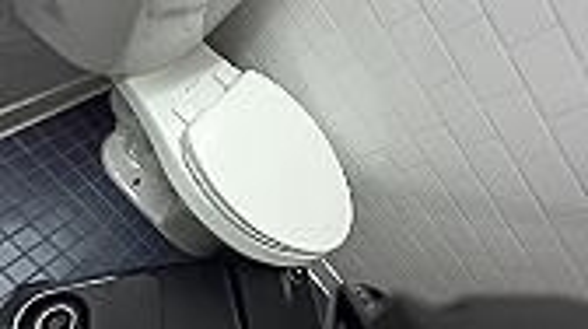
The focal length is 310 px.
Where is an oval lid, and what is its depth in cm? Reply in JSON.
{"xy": [260, 152], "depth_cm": 65.6}
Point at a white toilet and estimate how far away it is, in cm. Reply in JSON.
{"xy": [218, 159], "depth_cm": 58.4}
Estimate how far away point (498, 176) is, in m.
0.68
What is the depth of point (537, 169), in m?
0.63
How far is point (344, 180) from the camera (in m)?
0.82
